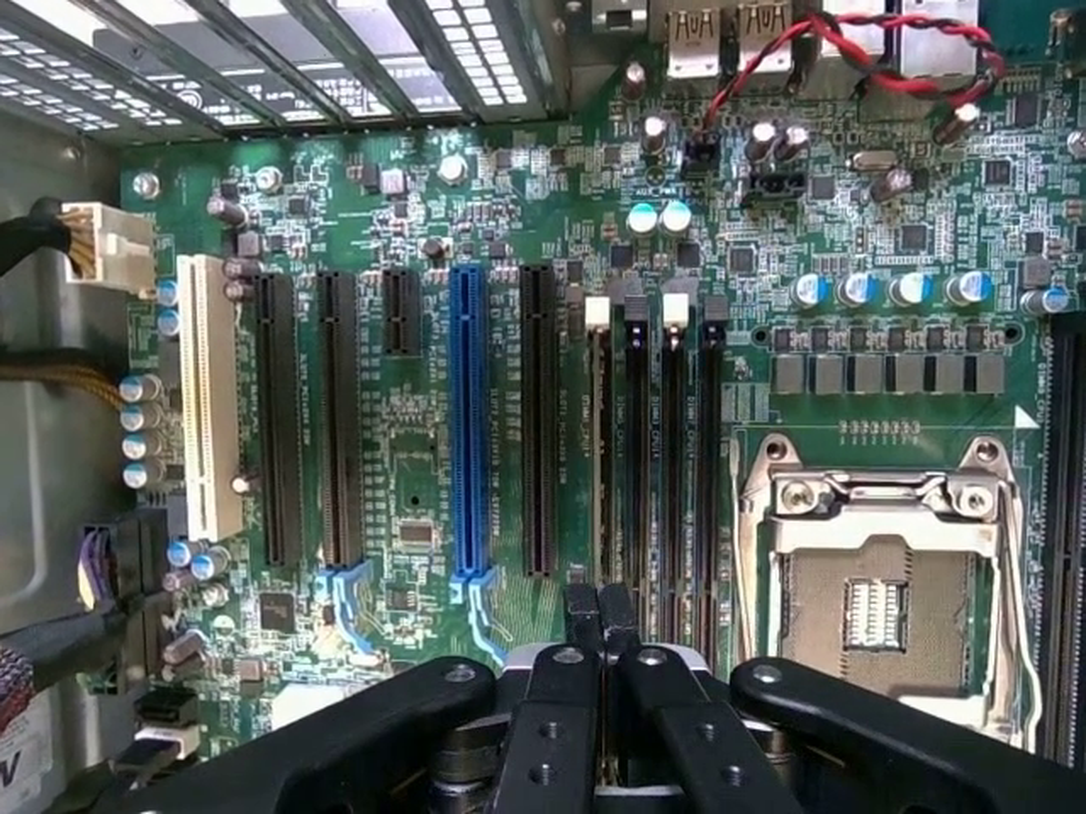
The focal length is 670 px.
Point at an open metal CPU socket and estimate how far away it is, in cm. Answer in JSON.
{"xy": [873, 592], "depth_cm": 18.8}
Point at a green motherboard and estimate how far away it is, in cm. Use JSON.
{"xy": [408, 492], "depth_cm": 20.7}
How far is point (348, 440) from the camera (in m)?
0.205
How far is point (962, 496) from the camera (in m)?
0.179
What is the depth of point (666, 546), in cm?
19.5
